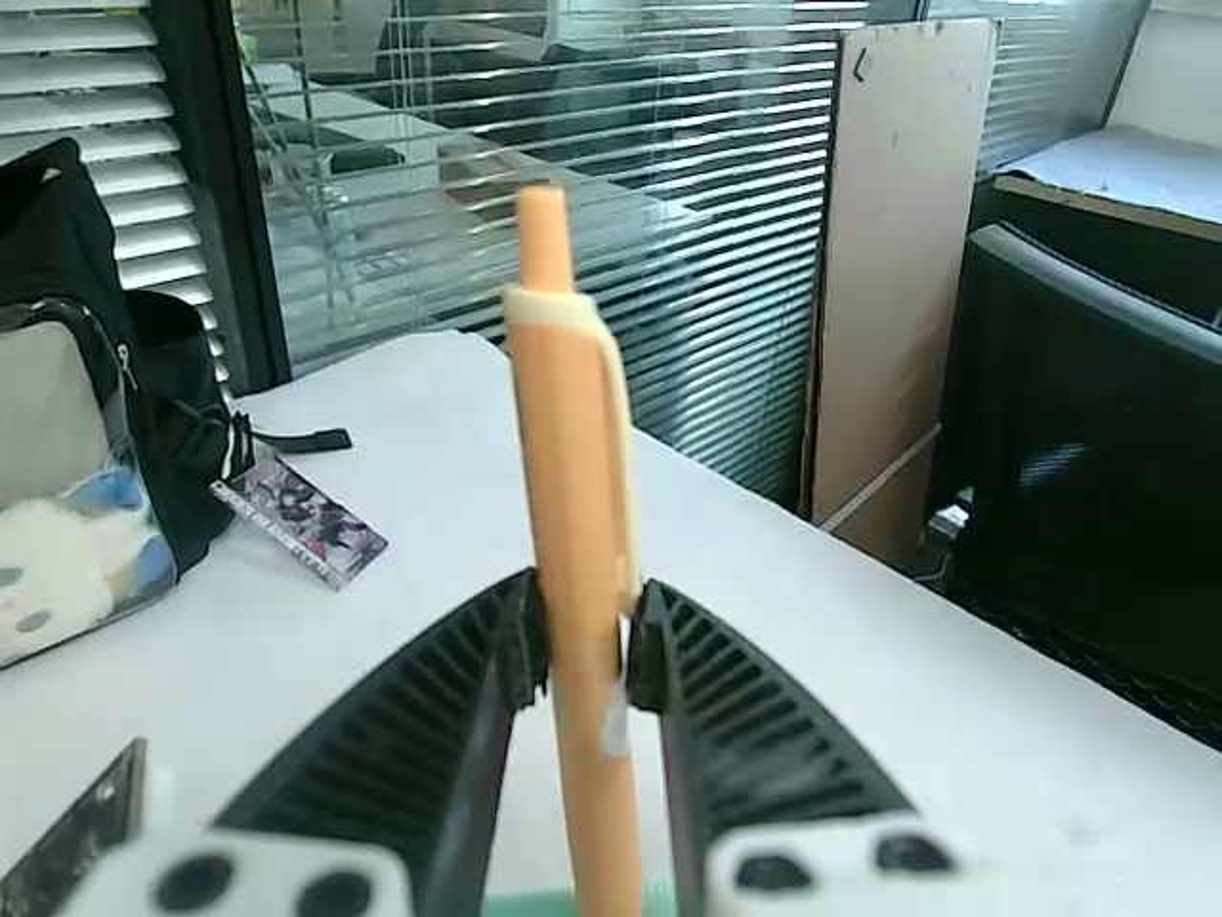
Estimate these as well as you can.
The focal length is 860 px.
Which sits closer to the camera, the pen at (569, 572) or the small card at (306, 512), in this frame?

The pen

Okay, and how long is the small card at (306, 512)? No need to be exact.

Approx. 9 centimetres

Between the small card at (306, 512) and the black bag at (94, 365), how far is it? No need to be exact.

Approx. 15 centimetres

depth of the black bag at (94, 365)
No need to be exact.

Approx. 42 centimetres

